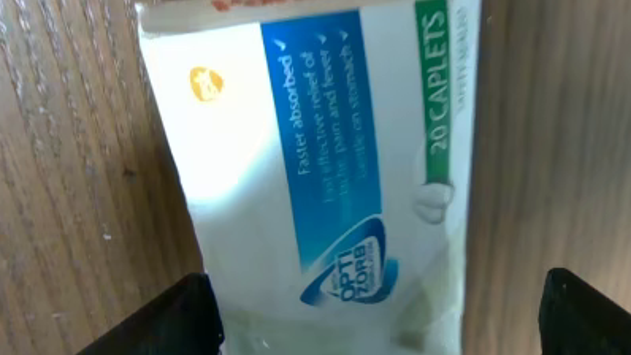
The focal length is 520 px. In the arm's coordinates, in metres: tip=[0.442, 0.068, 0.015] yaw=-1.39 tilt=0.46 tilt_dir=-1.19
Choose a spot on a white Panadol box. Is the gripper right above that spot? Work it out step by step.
White Panadol box: at (359, 297)
Where the gripper would land: (363, 297)
Error right in the picture: about -0.002 m
Error up in the picture: about 0.003 m
Picture right, in the arm's axes = (cos(yaw), sin(yaw)) = (cos(-1.39), sin(-1.39)) = (0.180, -0.984)
Picture up, in the arm's axes = (-sin(yaw), cos(yaw)) = (0.984, 0.180)
Move = error right * picture right + error up * picture up = -0.002 * (0.180, -0.984) + 0.003 * (0.984, 0.180) = (0.003, 0.003) m
Target = tip + move = (0.442, 0.068) + (0.003, 0.003) = (0.445, 0.071) m
Distance to move = sqrt(0.003^2 + 0.003^2) = 0.004 m
Lined up (within 0.02 m)? 0.004 < 0.02, so yes
